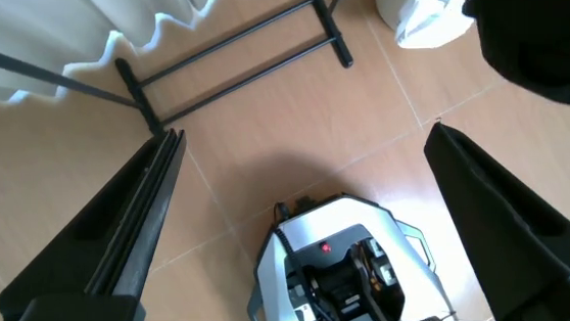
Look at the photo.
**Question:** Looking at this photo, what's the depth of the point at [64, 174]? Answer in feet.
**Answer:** 4.1 feet

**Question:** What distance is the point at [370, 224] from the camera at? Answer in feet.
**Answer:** 3.5 feet

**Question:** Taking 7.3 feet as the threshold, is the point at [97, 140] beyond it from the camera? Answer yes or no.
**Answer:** no

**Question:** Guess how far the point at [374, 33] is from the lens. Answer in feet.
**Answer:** 4.2 feet

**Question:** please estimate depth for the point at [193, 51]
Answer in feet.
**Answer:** 4.1 feet

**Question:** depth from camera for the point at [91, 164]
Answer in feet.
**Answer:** 4.1 feet

